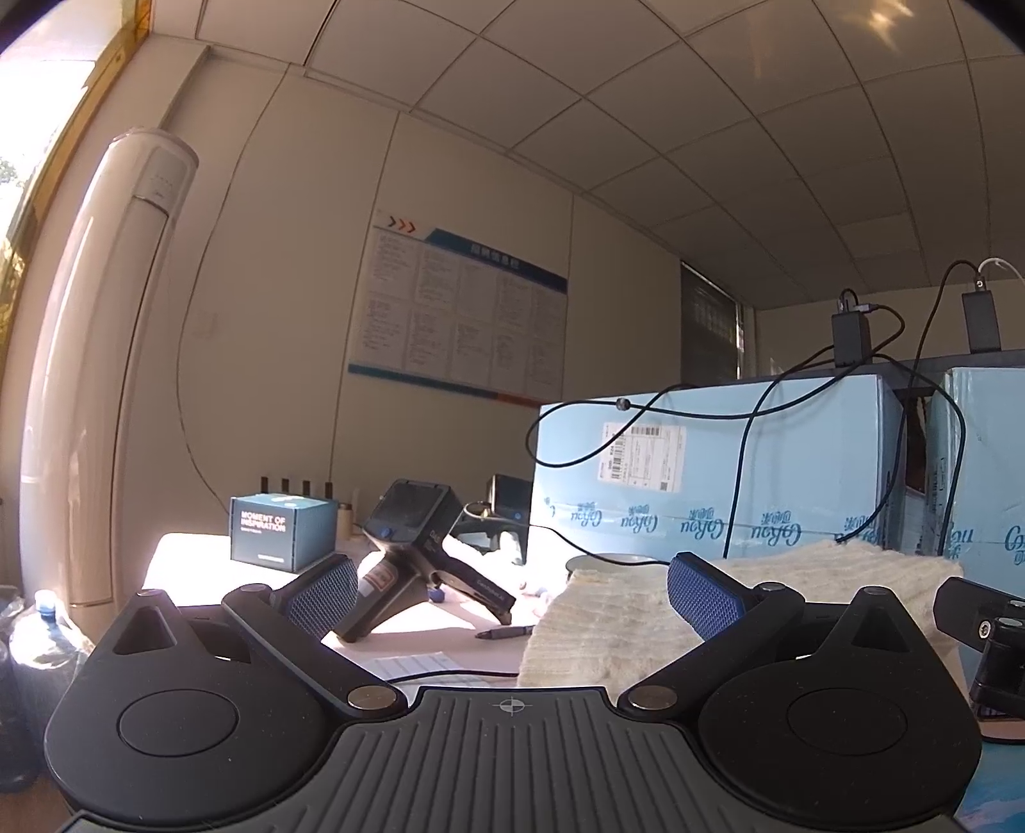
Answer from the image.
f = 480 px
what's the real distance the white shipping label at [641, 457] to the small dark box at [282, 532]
49.1 cm

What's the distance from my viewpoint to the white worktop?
53.3 cm

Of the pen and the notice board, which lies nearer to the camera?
the pen

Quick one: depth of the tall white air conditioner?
95.1 cm

